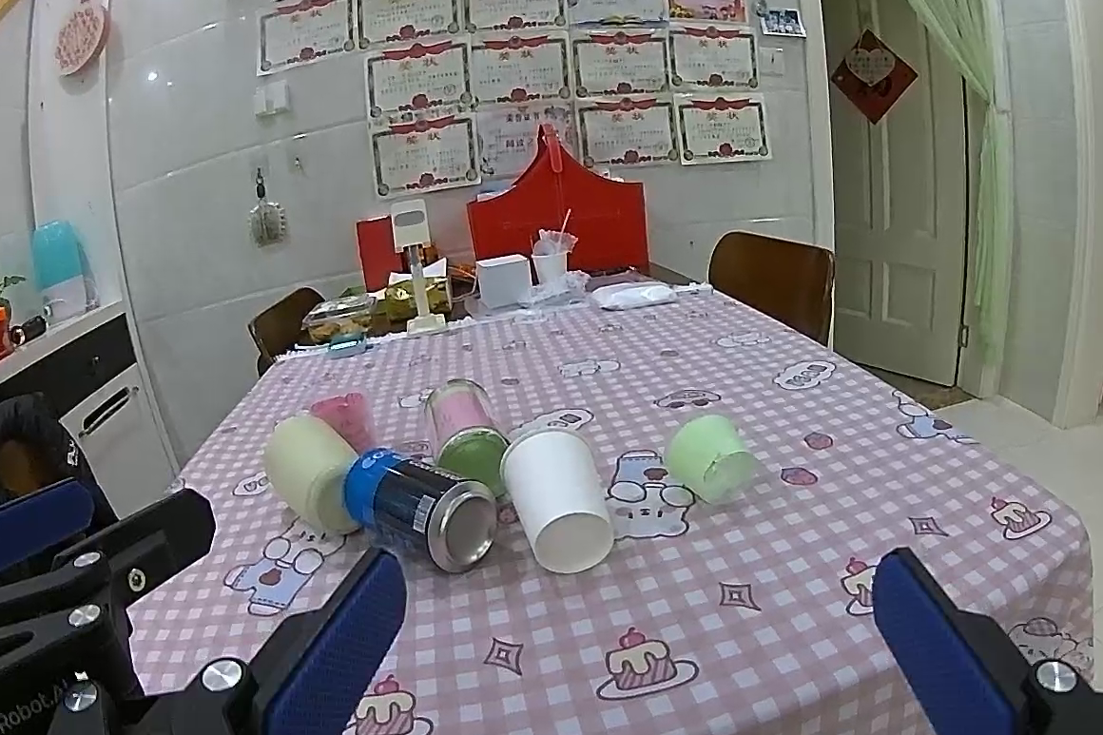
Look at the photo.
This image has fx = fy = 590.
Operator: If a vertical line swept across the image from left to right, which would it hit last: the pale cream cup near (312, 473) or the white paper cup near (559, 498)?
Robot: the white paper cup
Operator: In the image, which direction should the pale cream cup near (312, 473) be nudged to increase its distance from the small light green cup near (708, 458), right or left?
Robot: left
